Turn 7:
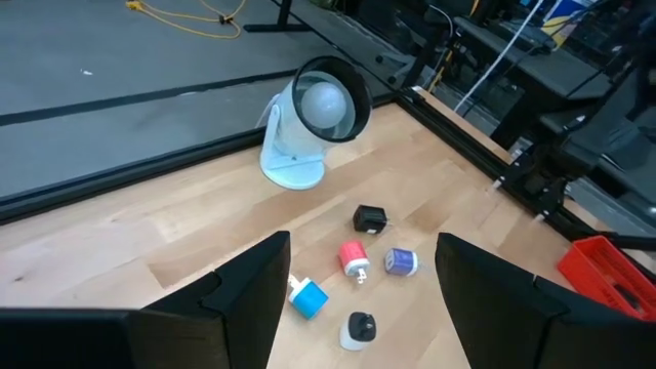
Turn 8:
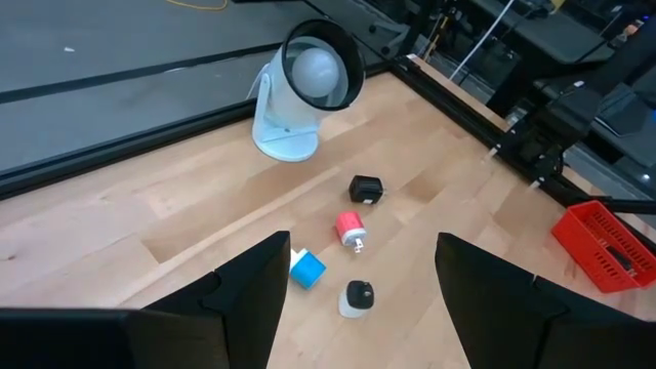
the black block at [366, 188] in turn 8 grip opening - 4.9 cm
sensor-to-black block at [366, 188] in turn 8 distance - 47.7 cm
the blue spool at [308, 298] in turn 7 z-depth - 36.1 cm
